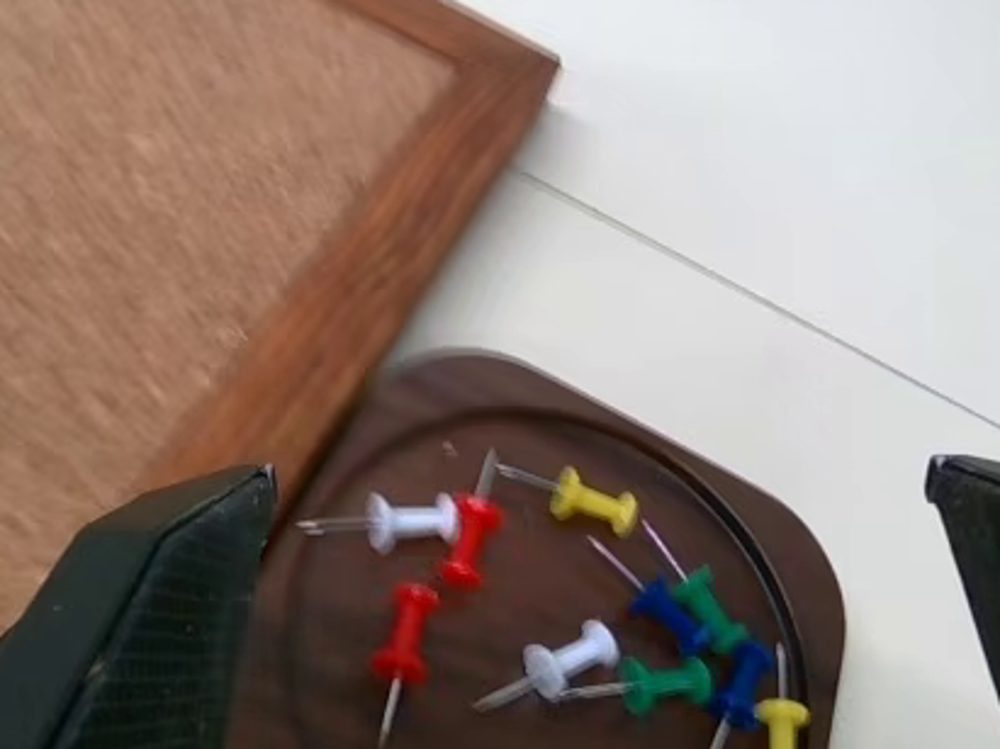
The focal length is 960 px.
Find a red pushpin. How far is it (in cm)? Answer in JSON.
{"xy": [400, 662], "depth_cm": 13.9}
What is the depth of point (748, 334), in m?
0.219
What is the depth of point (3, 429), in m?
0.132
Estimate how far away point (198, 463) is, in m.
0.137
